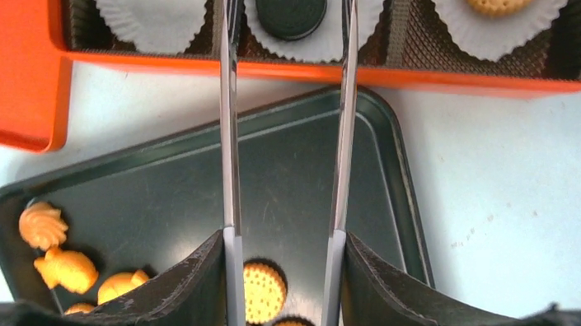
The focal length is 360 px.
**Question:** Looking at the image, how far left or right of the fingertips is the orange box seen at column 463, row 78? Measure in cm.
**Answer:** 9.5 cm right

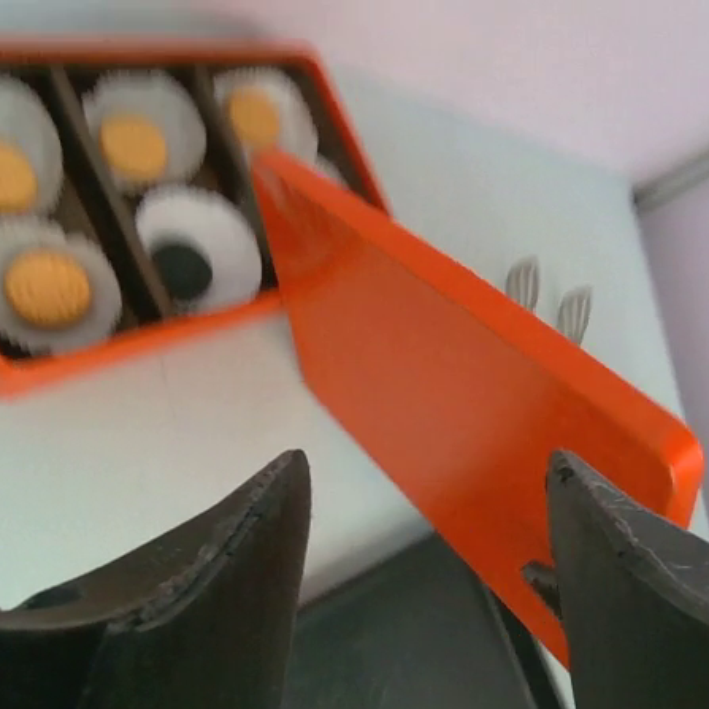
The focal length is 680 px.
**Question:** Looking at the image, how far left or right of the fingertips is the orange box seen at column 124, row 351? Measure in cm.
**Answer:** 18.6 cm left

